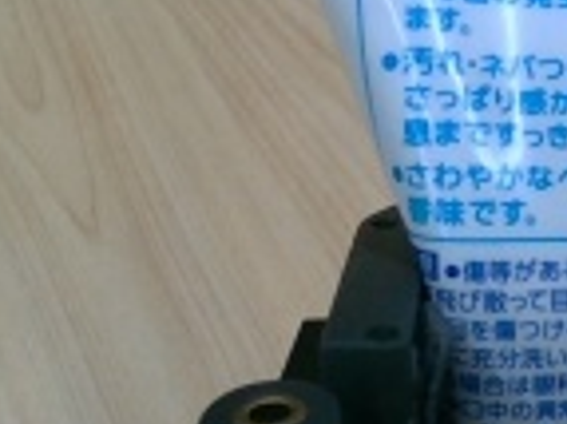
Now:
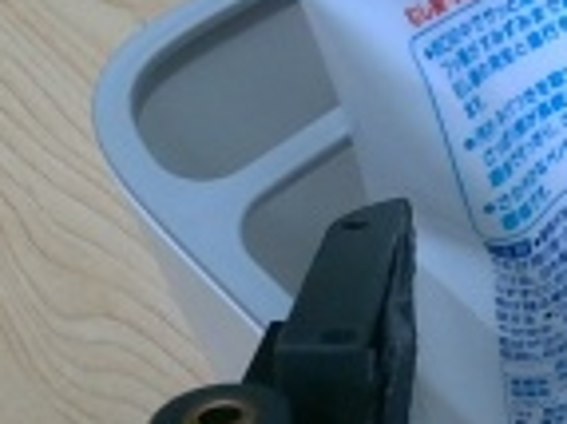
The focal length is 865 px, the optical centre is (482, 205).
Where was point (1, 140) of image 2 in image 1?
out of view
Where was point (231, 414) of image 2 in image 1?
on the gripper
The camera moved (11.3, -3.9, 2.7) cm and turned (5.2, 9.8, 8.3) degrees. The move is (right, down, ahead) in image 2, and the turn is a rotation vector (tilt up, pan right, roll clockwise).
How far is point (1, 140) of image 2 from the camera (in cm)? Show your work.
Match in image 1: out of view, so can't triangulate
Estimated depth ≈ 26.7 cm
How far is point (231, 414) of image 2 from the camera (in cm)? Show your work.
Match in image 1: it moves with the camera, so can't triangulate
Estimated depth ≈ 6.8 cm
